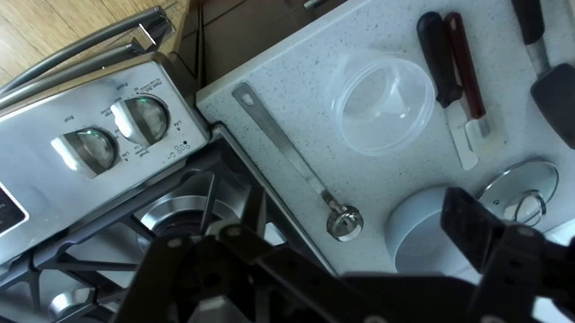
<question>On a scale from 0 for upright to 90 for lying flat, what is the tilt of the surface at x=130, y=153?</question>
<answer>approx. 70 deg</answer>
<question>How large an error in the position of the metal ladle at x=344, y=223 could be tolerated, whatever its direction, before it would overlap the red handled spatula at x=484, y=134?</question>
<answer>approx. 19.5 centimeters</answer>
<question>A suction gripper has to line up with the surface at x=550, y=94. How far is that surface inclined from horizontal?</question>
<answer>approx. 36 deg</answer>
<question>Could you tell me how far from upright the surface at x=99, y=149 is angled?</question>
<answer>approx. 55 deg</answer>
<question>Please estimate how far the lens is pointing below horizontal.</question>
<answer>approx. 54 deg</answer>
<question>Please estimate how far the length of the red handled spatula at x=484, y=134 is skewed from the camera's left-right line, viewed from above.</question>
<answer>approx. 54 deg</answer>
